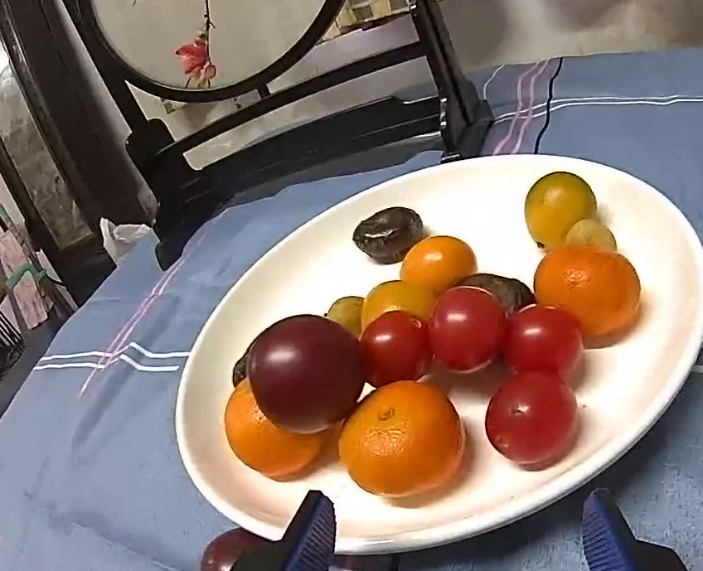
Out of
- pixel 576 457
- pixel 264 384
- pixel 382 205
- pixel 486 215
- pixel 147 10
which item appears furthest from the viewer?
pixel 147 10

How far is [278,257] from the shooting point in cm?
32.2

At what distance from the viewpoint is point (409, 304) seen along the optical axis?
0.691 feet

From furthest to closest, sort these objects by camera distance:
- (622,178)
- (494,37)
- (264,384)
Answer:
(494,37)
(622,178)
(264,384)

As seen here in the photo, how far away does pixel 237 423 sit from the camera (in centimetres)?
19.5

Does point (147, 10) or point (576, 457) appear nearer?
point (576, 457)

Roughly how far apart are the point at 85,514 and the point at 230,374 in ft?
0.445

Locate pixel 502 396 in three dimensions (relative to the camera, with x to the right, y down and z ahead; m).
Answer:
(0.048, 0.036, 0.156)

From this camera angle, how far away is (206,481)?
18.5 centimetres

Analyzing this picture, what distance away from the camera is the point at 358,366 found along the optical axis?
0.557 feet

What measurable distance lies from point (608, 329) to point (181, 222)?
49.8cm

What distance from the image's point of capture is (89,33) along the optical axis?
17.63 inches

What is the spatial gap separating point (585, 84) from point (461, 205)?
0.849 feet

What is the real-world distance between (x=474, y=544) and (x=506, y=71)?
21.32 inches

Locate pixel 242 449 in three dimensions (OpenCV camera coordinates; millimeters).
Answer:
(-45, 63, 193)

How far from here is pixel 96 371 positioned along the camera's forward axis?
1.333 ft

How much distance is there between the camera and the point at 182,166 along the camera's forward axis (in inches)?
22.55

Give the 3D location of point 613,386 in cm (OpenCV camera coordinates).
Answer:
(9.6, 3.6, 16.7)

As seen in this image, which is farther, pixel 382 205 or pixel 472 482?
pixel 382 205

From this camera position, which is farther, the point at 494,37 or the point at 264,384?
the point at 494,37

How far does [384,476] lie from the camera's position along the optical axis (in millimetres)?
155

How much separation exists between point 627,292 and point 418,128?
0.291 meters

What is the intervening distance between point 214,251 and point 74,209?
1.384 meters
